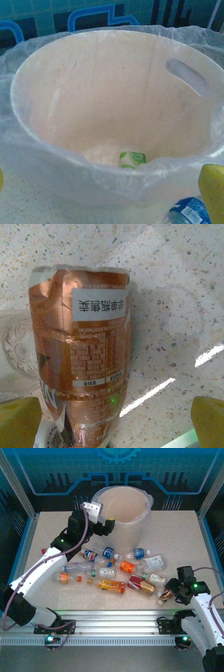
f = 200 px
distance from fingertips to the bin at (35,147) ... 7.9cm
